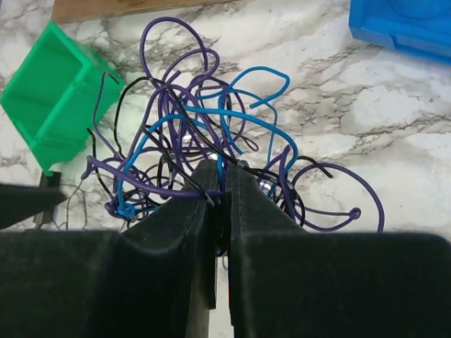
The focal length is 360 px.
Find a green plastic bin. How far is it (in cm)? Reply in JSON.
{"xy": [49, 98], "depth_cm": 56.2}
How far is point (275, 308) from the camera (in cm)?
3.0
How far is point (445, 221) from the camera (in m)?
0.32
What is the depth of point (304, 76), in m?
0.41
